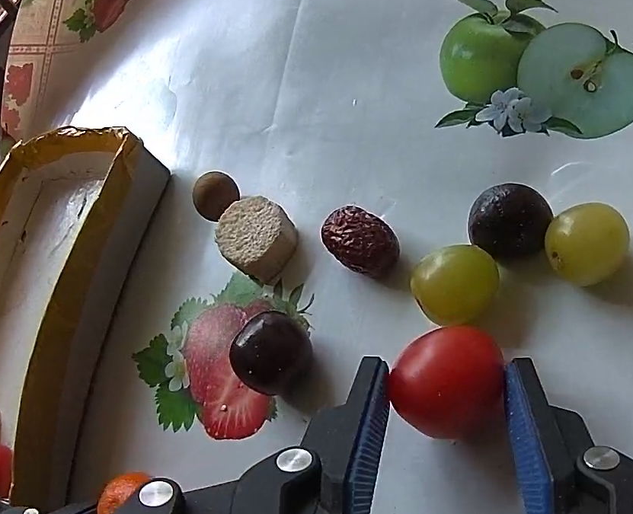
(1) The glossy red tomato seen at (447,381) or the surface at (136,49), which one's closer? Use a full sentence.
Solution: From the camera's viewpoint, the closer of the surface at (136,49) and the glossy red tomato seen at (447,381) is the glossy red tomato seen at (447,381).
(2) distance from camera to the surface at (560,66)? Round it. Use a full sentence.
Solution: The surface at (560,66) appears at a camera distance of 16 cm.
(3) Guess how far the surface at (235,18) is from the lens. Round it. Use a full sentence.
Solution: The surface at (235,18) appears at a camera distance of 26 cm.
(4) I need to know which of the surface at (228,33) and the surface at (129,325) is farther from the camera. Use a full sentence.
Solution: Seen from the camera, of the surface at (228,33) and the surface at (129,325) the further one is the surface at (228,33).
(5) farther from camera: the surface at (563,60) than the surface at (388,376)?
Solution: Yes.
